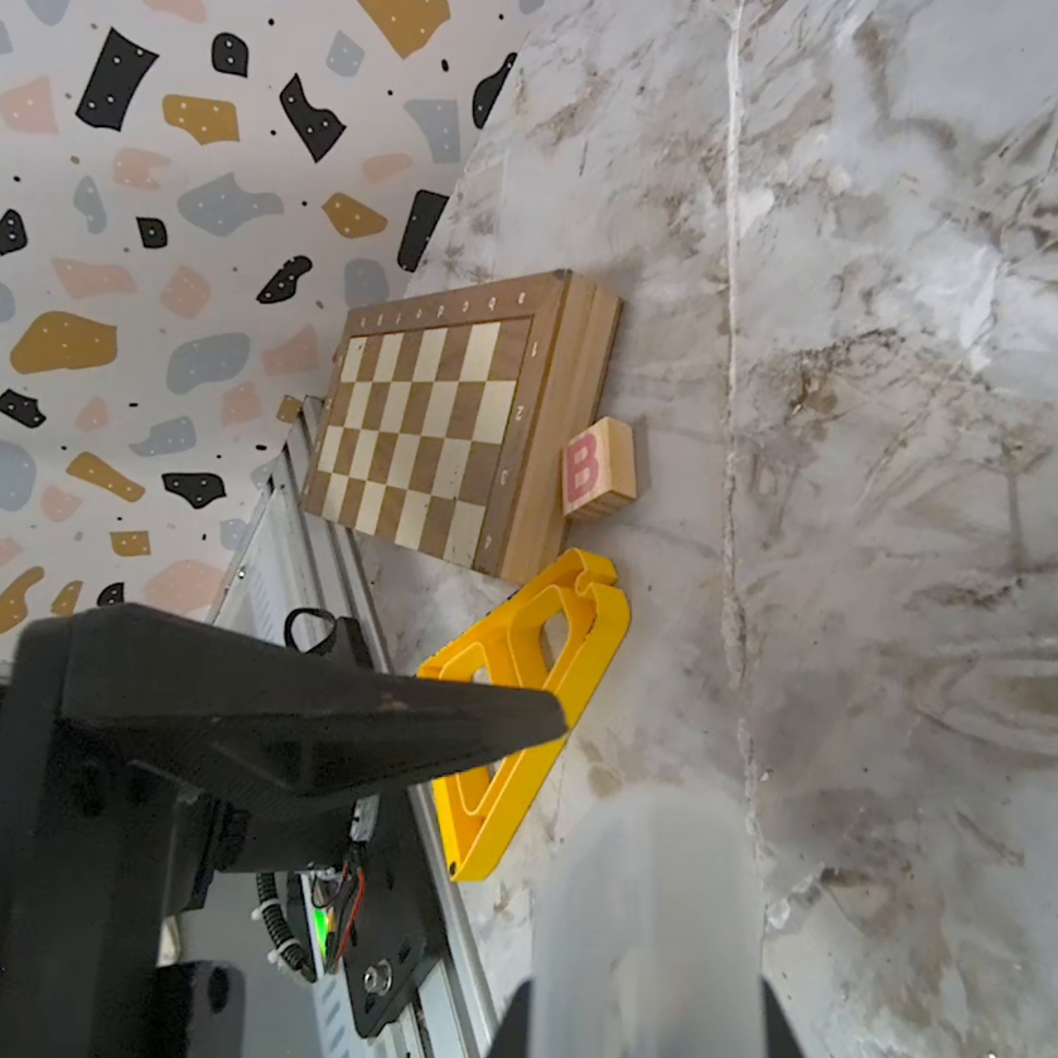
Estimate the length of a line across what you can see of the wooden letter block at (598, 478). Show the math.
Actual size ≈ 3.4 cm
Edges: (595, 423), (601, 515)
Size in the image = √((601 - 595)² + (515 - 423)²) = 92 px
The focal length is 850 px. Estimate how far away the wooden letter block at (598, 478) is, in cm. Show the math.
Depth = focal length × actual size / size in the image = 850 × 3.4 / 92 = 31.4 cm
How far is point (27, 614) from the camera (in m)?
0.640
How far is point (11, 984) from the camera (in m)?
0.107
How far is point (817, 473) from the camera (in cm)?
26.6
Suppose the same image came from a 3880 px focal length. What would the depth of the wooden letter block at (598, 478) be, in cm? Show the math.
Depth = focal length × actual size / size in the image = 3880 × 3.4 / 92 = 143.4 cm
